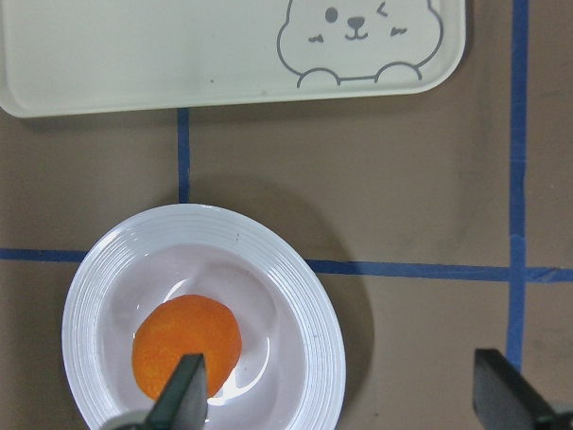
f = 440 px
[INFO] the plate @ x=173, y=250 offset above or below gripper aim (wrist camera): Up: 0.4 cm
[INFO] required lateral move for the plate @ x=173, y=250: Left
[INFO] tool tip to the plate @ x=173, y=250 along axis: 16.7 cm
